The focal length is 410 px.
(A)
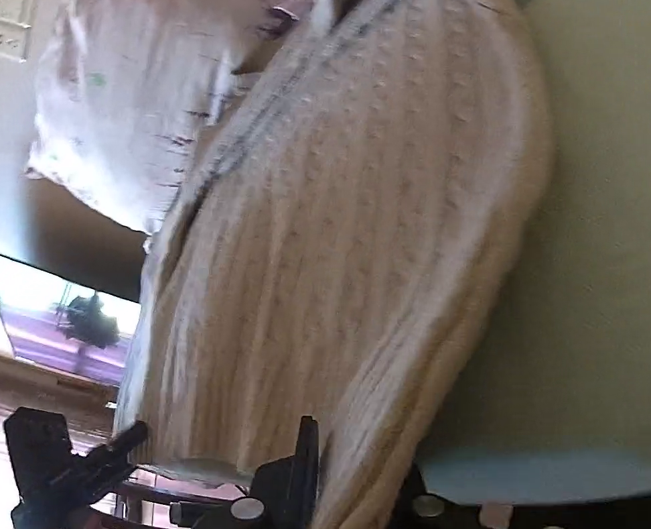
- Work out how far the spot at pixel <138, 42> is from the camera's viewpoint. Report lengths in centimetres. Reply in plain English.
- In this image, the depth of the spot at pixel <138, 42> is roughly 43.1 centimetres.
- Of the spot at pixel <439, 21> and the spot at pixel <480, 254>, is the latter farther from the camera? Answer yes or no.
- no
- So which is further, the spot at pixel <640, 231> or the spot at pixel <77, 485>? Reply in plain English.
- Of the spot at pixel <640, 231> and the spot at pixel <77, 485>, the camera is farther from the spot at pixel <77, 485>.
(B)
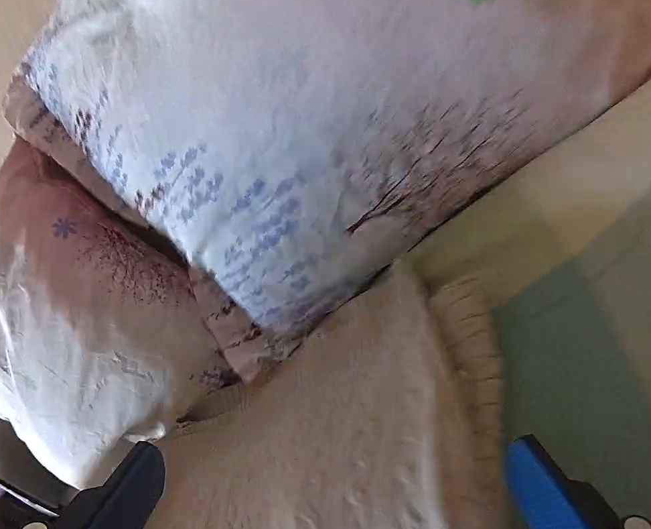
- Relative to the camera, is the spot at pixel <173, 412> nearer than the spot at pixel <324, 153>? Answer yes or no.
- no
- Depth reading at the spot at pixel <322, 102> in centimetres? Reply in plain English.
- The photo places the spot at pixel <322, 102> at a depth of 20.0 centimetres.
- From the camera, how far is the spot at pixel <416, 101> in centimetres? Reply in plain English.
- The spot at pixel <416, 101> sits 18.9 centimetres from the camera.
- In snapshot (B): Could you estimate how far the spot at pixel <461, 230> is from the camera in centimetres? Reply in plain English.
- The distance from the camera to the spot at pixel <461, 230> is 22.7 centimetres.
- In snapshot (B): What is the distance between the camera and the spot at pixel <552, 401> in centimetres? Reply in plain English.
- The distance from the camera to the spot at pixel <552, 401> is 12.1 centimetres.
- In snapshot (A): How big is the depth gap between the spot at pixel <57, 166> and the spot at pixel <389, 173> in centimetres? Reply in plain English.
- The front-to-back separation from the spot at pixel <389, 173> back to the spot at pixel <57, 166> is 47.5 centimetres.
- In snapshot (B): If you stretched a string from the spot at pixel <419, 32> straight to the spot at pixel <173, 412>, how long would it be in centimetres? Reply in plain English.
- Measured in 3D, the distance from the spot at pixel <419, 32> to the spot at pixel <173, 412> is 36.9 centimetres.
